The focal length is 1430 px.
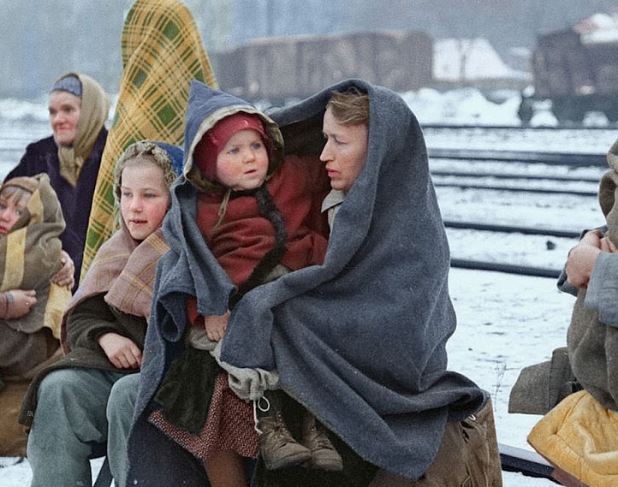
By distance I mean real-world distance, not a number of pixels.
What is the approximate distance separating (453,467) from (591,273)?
1.00 m

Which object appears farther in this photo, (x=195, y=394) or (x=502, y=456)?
(x=502, y=456)

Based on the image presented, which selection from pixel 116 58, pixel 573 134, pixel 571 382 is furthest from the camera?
pixel 116 58

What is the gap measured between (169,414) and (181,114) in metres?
1.58

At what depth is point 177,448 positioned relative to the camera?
4.67 m

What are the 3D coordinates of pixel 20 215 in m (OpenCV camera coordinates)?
(-1.19, -0.12, 6.08)

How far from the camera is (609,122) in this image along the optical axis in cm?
3089

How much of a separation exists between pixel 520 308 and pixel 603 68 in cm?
2712

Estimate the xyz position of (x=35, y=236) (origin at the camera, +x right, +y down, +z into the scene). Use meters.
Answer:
(-1.13, -0.03, 6.04)

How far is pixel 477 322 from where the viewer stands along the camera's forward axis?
839 centimetres

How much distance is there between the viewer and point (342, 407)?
4394mm

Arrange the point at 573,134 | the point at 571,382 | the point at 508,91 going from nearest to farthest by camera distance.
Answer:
the point at 571,382 → the point at 573,134 → the point at 508,91

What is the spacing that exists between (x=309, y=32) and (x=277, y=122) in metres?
55.2

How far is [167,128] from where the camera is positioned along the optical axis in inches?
223

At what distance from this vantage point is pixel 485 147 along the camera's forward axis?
2393cm

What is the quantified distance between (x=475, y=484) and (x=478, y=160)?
52.4 feet

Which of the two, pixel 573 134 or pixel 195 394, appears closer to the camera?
pixel 195 394

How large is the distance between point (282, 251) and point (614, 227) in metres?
1.12

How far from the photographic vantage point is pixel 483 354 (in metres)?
7.47

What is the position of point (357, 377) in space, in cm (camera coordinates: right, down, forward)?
(15, 42, 441)

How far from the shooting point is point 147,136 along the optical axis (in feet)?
18.6

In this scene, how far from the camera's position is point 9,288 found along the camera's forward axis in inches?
237

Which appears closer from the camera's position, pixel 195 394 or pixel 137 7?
pixel 195 394
